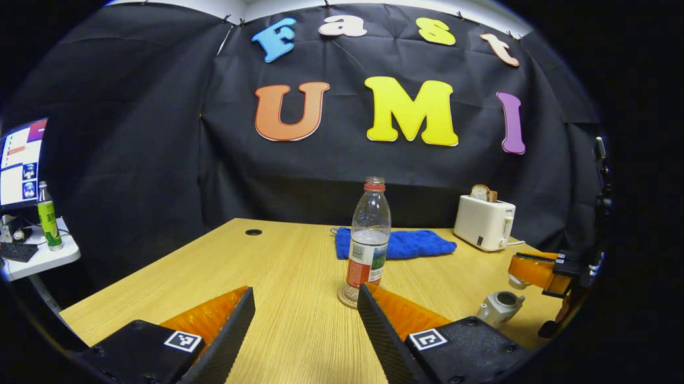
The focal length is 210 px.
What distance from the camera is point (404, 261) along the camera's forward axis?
443 mm

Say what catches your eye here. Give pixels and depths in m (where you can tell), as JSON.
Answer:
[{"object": "green bottle", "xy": [49, 217]}, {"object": "round coaster", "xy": [345, 295], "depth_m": 0.291}]

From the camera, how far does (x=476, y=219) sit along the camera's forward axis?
20.18 inches

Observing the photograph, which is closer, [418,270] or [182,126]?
[418,270]

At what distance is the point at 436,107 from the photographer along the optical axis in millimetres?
646

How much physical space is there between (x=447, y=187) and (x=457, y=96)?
40.6 cm

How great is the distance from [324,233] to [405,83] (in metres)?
0.667

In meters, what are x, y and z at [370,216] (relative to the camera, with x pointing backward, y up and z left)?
(-0.265, -0.035, -0.038)

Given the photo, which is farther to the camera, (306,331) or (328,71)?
(328,71)

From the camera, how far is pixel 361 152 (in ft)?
2.229

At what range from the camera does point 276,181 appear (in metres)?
0.701

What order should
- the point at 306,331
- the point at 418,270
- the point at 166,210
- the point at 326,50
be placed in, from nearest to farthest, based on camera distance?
the point at 306,331, the point at 418,270, the point at 166,210, the point at 326,50

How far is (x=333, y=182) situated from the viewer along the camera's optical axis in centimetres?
69.0

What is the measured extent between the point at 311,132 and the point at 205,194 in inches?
19.71

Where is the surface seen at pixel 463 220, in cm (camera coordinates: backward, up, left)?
(-58.0, -9.5, -39.1)

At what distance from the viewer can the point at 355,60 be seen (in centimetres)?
66.9

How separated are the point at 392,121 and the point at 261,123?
472 mm

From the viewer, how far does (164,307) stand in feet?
0.571
